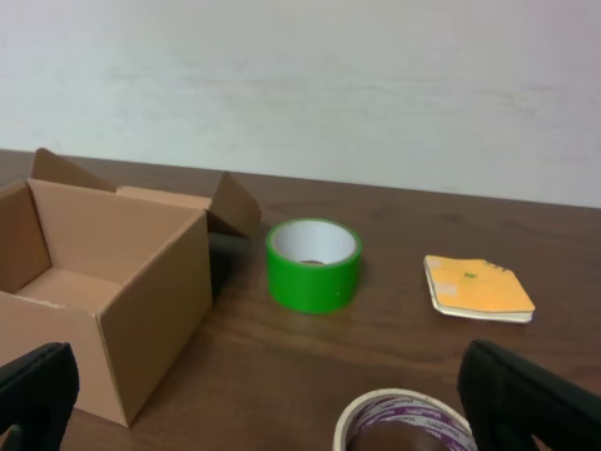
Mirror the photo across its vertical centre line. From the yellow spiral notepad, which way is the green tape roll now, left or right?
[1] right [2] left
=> 1
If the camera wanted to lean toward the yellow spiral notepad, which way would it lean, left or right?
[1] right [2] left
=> 1
